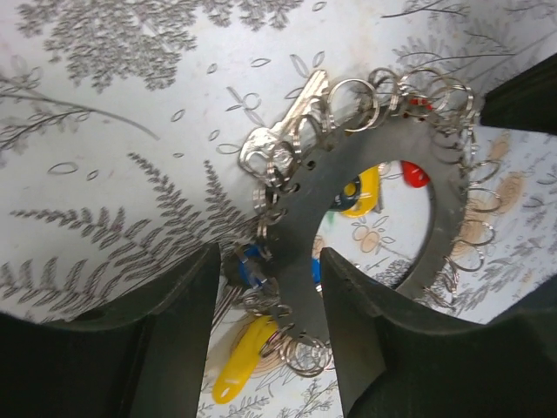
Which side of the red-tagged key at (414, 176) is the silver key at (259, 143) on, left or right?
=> left
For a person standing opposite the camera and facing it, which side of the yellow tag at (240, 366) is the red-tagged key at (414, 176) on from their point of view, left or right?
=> left
